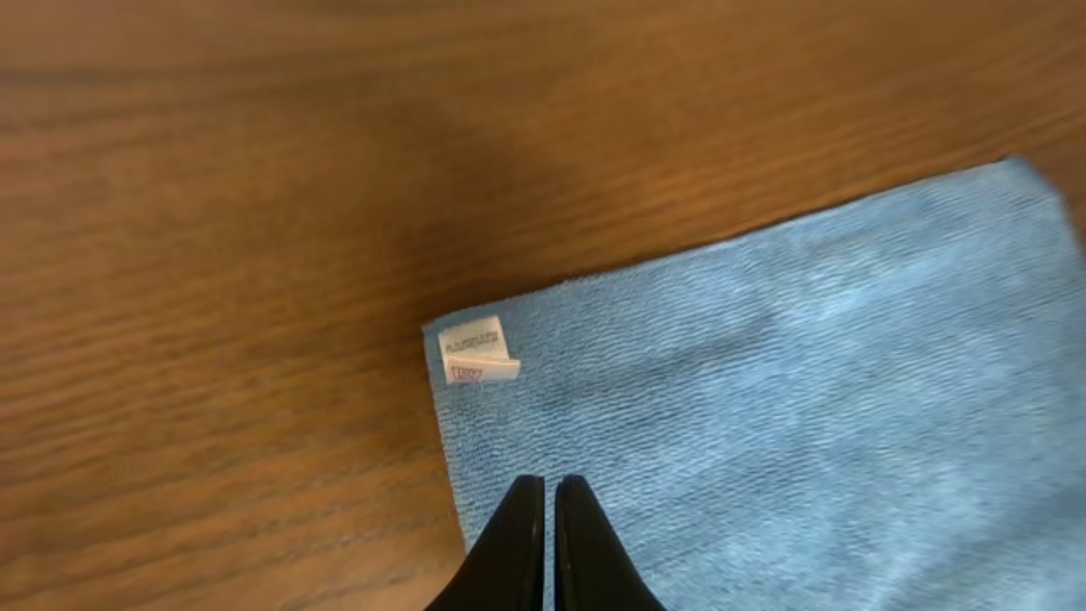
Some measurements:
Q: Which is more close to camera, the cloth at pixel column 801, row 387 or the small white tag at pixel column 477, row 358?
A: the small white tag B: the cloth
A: A
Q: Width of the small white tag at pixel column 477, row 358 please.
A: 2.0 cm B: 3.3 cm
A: A
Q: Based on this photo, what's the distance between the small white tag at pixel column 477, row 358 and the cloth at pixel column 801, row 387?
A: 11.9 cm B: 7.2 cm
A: A
